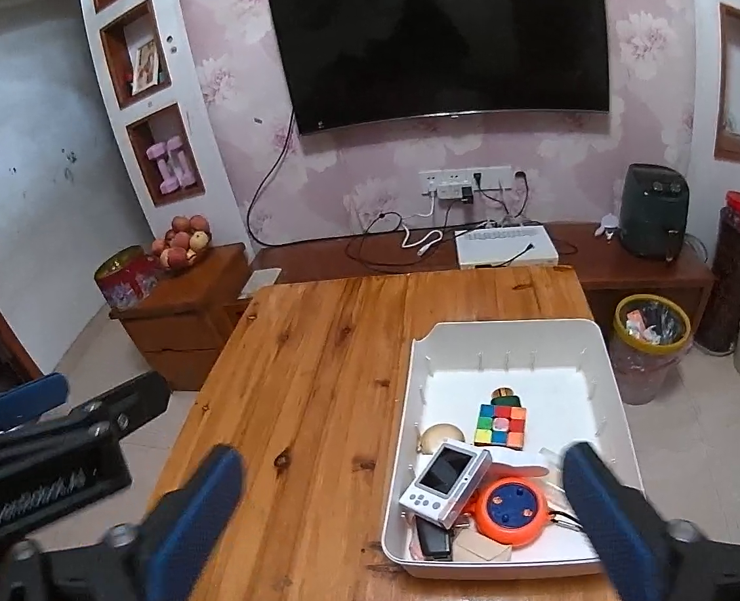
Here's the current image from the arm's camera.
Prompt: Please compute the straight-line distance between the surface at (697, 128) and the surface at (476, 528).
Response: 150.6 centimetres

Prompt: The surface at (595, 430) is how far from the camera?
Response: Depth: 42.9 centimetres.

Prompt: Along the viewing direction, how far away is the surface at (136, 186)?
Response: That's 145.9 centimetres.

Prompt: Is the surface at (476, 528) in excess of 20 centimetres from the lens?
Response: Yes

